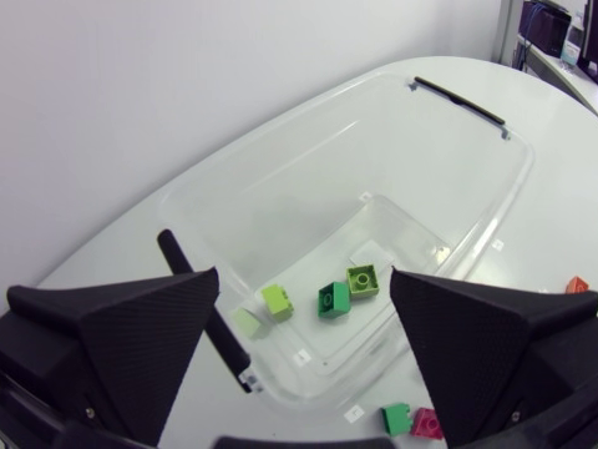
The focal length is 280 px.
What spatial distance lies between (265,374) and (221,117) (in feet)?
1.51

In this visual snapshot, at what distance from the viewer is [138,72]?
1.076 ft

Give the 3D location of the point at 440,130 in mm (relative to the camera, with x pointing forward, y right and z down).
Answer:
(257, 148, -96)

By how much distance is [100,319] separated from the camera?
0.144 ft

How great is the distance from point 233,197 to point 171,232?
74mm

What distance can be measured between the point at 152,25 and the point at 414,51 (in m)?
0.74

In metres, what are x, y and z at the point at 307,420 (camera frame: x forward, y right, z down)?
(0.108, 0.003, 0.091)

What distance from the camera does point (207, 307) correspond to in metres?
0.10

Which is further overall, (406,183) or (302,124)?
(406,183)

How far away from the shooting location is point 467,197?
0.919ft

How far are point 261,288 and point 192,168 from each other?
28.7 cm

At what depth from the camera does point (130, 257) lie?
1.278 feet

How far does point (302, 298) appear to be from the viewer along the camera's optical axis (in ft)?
1.06

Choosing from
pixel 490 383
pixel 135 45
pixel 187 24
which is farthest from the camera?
pixel 187 24

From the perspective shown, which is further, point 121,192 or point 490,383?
point 121,192

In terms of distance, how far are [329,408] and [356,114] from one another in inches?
10.37

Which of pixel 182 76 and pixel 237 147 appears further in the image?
pixel 182 76

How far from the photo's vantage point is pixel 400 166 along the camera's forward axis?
1.119ft

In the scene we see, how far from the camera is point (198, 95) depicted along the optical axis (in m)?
0.42

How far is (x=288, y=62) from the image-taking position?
48.7 centimetres

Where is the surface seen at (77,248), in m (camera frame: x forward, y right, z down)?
(0.423, -0.427, 0.056)

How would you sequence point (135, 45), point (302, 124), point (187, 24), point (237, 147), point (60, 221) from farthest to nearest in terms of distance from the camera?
1. point (60, 221)
2. point (187, 24)
3. point (135, 45)
4. point (302, 124)
5. point (237, 147)

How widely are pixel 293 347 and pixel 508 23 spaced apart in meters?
1.00
